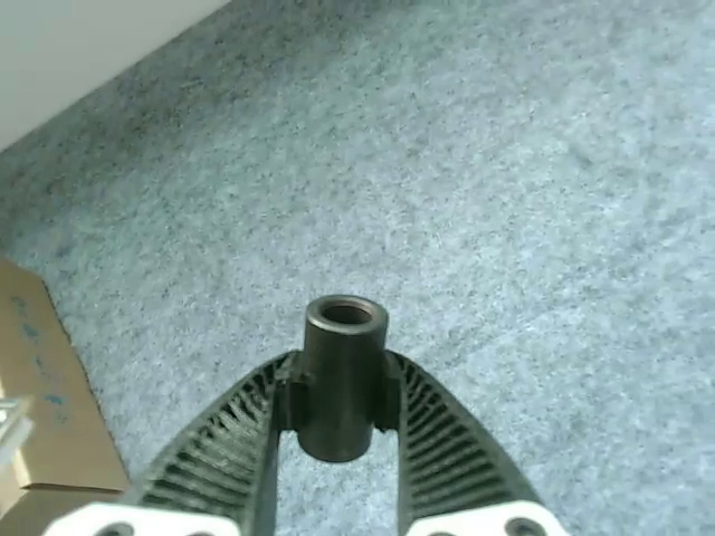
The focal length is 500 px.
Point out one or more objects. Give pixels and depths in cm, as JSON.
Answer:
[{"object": "dark cylindrical sleeve", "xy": [343, 370], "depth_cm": 10.5}, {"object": "box wall", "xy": [45, 414], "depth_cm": 19.9}]

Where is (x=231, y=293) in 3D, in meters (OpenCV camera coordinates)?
(-0.065, 0.012, 0.238)

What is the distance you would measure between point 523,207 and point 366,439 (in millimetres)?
128

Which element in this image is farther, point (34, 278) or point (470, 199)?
point (34, 278)

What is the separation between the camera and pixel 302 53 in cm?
29.7

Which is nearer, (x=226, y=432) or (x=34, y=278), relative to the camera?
(x=226, y=432)

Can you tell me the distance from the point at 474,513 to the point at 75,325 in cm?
25.4

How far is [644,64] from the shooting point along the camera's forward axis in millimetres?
217

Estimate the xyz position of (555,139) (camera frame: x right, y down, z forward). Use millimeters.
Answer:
(79, -55, 215)

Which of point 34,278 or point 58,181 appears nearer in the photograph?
point 34,278

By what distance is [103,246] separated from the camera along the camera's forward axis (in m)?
0.283

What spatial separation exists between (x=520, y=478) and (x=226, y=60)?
310mm

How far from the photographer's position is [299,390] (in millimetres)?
110

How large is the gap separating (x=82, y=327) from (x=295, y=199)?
0.130 metres

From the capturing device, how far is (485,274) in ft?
0.655

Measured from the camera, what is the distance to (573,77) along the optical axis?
226 mm

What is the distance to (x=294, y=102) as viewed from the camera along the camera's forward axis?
28.1 cm

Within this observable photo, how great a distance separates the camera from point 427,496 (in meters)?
0.081
